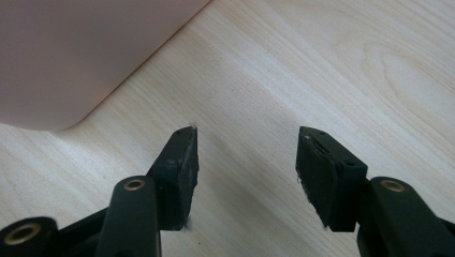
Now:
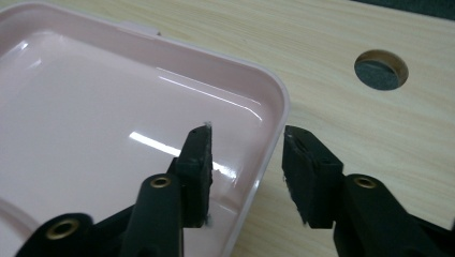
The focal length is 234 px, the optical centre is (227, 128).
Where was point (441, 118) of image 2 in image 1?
out of view
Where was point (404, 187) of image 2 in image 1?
out of view
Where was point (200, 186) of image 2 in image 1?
on the gripper
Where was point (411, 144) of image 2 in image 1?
out of view
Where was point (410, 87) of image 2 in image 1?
out of view
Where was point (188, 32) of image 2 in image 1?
out of view
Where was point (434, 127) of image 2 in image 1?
out of view
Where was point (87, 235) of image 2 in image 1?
on the gripper
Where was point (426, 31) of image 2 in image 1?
out of view
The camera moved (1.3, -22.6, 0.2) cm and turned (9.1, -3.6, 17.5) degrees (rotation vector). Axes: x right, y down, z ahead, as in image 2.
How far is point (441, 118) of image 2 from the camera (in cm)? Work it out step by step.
Same point in image 1: out of view, so can't triangulate
Depth ≈ 20.8 cm
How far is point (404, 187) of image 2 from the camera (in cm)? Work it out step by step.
Same point in image 1: out of view, so can't triangulate
Depth ≈ 18.9 cm
